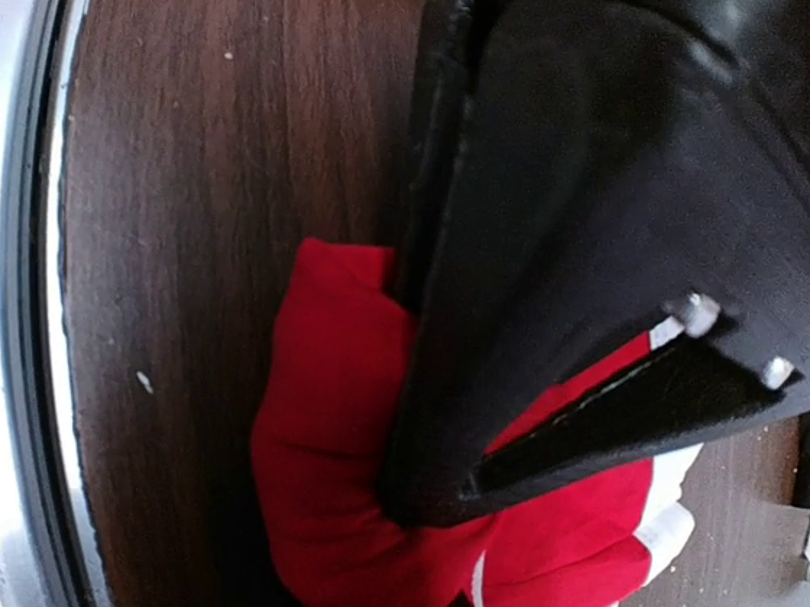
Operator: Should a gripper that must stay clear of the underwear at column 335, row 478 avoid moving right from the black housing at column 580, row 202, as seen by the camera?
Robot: No
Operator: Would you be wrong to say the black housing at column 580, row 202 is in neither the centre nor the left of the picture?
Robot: No
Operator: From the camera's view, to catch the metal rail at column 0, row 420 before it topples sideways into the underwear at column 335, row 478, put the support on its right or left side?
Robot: Right
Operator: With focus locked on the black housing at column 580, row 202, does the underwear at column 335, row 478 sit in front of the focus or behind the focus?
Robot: Behind the focus
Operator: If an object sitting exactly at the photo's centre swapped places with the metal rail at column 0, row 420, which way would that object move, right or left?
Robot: Left
